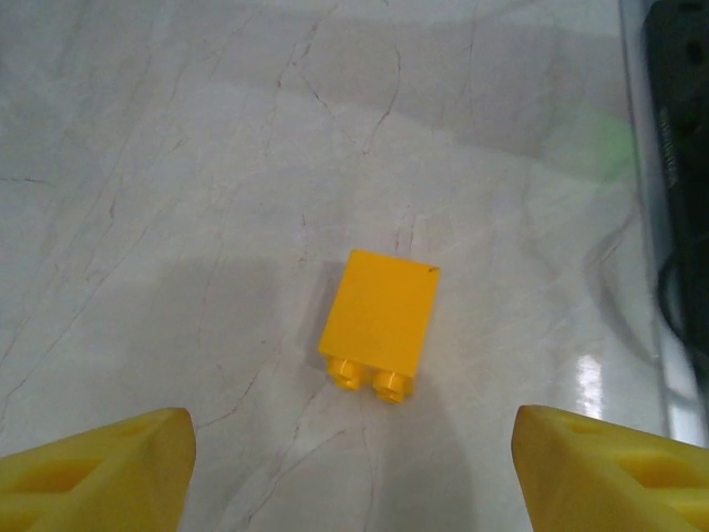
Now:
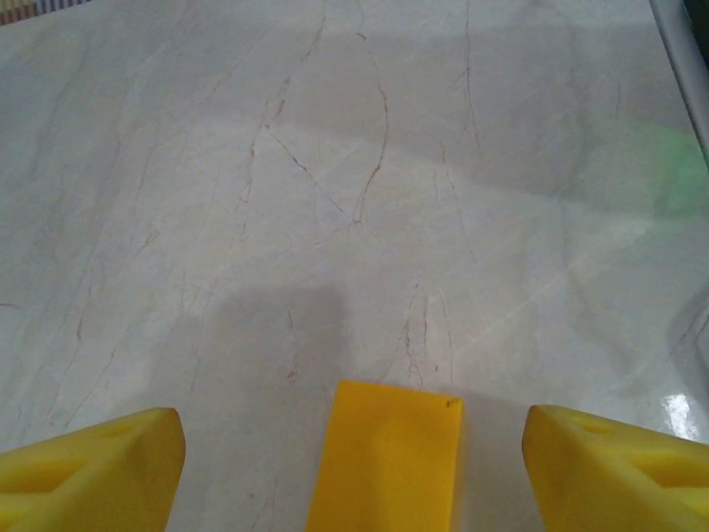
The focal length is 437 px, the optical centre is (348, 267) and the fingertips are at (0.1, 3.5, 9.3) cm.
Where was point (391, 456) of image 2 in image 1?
[385, 300]
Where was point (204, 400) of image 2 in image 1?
[226, 273]
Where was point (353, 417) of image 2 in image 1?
[360, 275]
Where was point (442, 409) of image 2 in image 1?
[425, 273]
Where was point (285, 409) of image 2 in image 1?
[294, 284]
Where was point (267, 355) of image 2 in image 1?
[282, 244]
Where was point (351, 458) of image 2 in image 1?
[356, 300]
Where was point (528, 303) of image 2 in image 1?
[491, 227]
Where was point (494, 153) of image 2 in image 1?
[482, 116]
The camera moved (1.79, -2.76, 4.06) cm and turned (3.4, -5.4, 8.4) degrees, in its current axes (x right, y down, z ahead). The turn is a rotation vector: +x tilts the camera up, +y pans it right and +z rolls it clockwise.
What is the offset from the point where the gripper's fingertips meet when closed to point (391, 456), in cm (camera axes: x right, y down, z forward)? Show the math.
Match in image 1: (385, 300)
Lens distortion: small
With the camera's turn undone = (385, 300) rotated by (-3.4, 5.4, -8.4) degrees = (434, 318)
Shift in y = 318 - 456 = -138 px
Pixels from centre = 318 - 267 = 51 px
Depth = (focal length × move down - pixels from centre × move ahead) / shift = (437 × (-2.76) - 51 × 4.06) / (-138) = (-1206.12 - 207.06) / (-138) = -1413.18 / (-138) = 10.2 cm
Right of the camera = (x - centre x) × depth / focal length = (391 - 348) × 10.2 / 437 = 1.0 cm
Down from the camera = (y - centre y) × depth / focal length = (456 - 267) × 10.2 / 437 = 4.4 cm
Offset = (right, down, depth) - fingertips = (1.0, 4.4, 10.2) - (0.1, 3.5, 9.3) = (0.9, 0.9, 0.9) cm
Between the fingers? maybe
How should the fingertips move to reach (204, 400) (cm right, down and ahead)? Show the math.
Match in image 1: (226, 273)
Lens distortion: small
With the camera's turn undone = (226, 273) rotated by (-3.4, 5.4, -8.4) degrees = (273, 313)
Shift in y = 313 - 400 = -87 px
Pixels from centre = 313 - 267 = 46 px
Depth = (focal length × move down - pixels from centre × move ahead) / shift = (437 × (-2.76) - 46 × 4.06) / (-87) = (-1206.12 - 186.76) / (-87) = -1392.88 / (-87) = 16.0 cm
Right of the camera = (x - centre x) × depth / focal length = (204 - 348) × 16.0 / 437 = -5.3 cm
Down from the camera = (y - centre y) × depth / focal length = (400 - 267) × 16.0 / 437 = 4.9 cm
Offset = (right, down, depth) - fingertips = (-5.3, 4.9, 16.0) - (0.1, 3.5, 9.3) = (-5.4, 1.4, 6.7) cm
Between the fingers? no
